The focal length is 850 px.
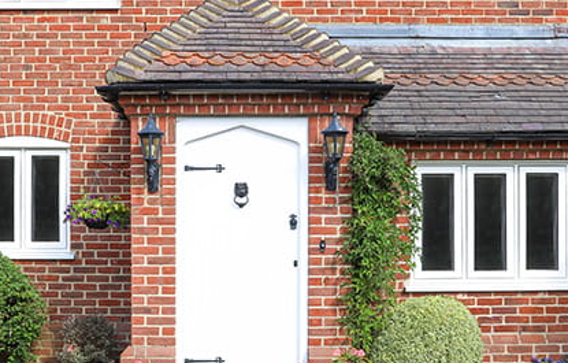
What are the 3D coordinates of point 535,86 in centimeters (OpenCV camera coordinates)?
(288, -108, 956)

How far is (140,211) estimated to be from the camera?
8220mm

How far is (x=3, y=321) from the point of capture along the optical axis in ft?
29.9

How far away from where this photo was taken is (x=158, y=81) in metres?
7.99

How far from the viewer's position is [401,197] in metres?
9.16

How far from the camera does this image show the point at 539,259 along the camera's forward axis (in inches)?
369

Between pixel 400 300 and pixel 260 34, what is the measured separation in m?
3.21

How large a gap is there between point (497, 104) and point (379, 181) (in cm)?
197

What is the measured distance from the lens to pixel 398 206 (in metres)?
8.43

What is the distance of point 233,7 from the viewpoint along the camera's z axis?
9.18 meters

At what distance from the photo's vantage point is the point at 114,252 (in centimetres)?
998

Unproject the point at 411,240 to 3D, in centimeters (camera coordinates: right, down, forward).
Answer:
(134, 62, 888)

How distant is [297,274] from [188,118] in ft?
6.09

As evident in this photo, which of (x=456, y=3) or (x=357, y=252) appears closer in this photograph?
(x=357, y=252)

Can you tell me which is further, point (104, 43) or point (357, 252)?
point (104, 43)

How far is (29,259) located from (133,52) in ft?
10.1

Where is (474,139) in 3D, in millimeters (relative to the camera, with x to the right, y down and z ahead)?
(2060, -459, 9094)

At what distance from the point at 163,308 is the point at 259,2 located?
3.48 m

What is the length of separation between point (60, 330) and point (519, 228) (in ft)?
17.5

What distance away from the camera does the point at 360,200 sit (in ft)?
27.0

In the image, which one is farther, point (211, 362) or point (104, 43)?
point (104, 43)
